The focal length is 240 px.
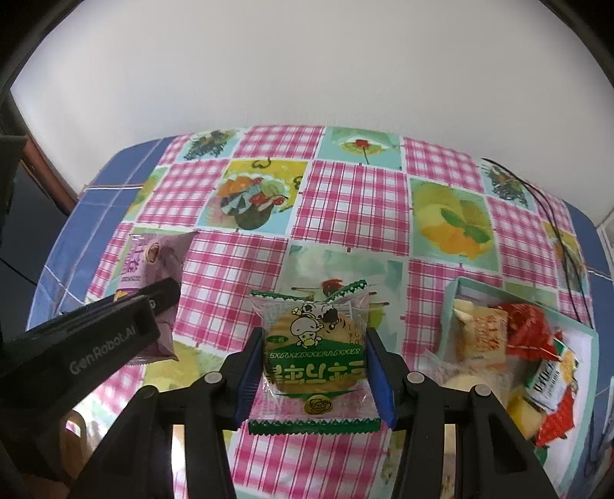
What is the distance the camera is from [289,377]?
0.100 meters

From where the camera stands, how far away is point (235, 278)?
22.6 cm

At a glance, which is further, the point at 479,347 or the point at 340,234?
the point at 340,234

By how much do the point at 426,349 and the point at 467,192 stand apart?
0.701 ft

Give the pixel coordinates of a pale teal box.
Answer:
(449,307)

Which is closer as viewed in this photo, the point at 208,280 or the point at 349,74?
the point at 208,280

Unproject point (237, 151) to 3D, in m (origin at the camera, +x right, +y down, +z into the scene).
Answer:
(-0.111, -0.178, 0.310)

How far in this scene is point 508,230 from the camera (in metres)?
0.224

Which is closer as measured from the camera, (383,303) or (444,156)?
(383,303)

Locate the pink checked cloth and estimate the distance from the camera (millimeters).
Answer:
(345, 200), 254 millimeters

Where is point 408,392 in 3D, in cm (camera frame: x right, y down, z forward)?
(3.4, 4.3, 7.0)

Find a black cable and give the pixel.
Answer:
[557,230]

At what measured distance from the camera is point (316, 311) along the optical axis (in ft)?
0.365

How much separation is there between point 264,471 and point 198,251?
0.234 metres

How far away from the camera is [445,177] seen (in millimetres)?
265

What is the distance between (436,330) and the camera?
190 mm

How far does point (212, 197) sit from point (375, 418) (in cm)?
29.1

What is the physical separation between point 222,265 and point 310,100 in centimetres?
27.9

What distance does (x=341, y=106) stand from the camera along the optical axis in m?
0.294

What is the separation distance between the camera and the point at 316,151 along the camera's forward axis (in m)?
0.295

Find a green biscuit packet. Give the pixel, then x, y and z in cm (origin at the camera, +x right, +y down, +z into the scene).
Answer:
[313, 346], at (0.1, 3.5, 10.4)
